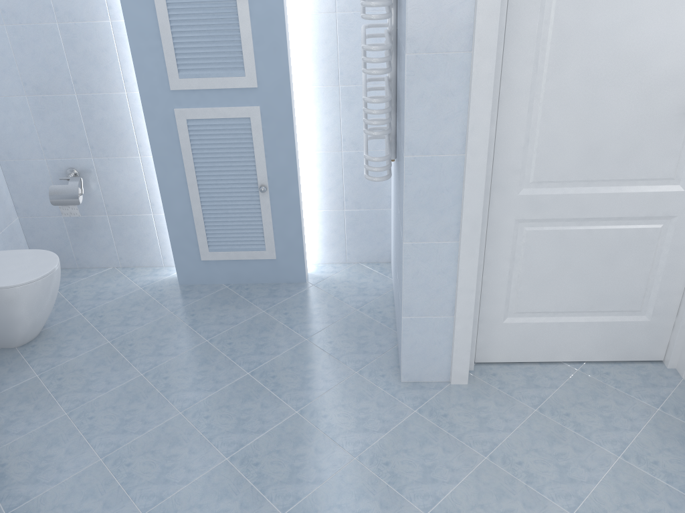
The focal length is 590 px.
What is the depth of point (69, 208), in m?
3.077
